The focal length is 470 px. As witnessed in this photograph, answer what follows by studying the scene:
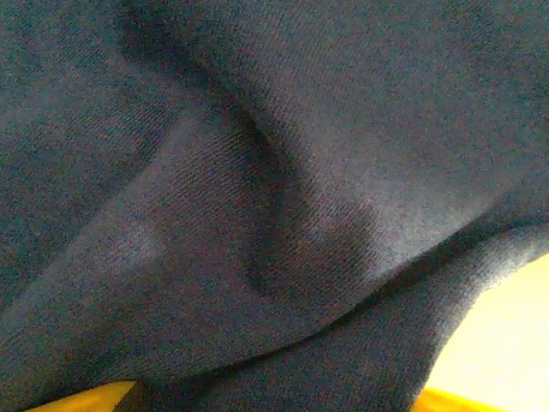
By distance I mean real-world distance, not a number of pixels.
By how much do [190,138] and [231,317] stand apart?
0.129 feet

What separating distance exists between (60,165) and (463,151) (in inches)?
3.88

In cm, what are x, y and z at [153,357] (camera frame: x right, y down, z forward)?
(-2.4, 3.1, 9.3)

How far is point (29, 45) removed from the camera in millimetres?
114

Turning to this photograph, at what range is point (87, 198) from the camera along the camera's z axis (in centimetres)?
10.1

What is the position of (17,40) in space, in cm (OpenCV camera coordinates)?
(-6.3, -4.0, 11.4)

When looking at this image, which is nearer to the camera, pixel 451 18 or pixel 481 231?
pixel 481 231

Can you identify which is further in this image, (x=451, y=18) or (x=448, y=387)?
(x=451, y=18)

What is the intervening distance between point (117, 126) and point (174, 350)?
51mm

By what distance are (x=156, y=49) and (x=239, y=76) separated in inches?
0.98

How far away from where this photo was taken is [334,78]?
0.371 ft

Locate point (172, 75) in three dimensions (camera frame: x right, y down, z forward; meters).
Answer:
(-0.024, -0.031, 0.112)

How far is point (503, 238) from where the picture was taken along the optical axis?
11.5cm

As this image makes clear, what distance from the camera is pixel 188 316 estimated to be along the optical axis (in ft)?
0.317

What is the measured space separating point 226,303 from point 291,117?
1.65 inches

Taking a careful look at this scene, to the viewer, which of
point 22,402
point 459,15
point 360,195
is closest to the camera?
point 22,402

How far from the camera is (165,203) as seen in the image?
9.7cm

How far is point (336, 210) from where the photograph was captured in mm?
100

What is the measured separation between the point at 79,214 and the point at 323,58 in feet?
0.216

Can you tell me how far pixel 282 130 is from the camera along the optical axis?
0.331 ft

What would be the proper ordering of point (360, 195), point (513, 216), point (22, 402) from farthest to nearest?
point (513, 216), point (360, 195), point (22, 402)

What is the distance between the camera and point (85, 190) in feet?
0.334
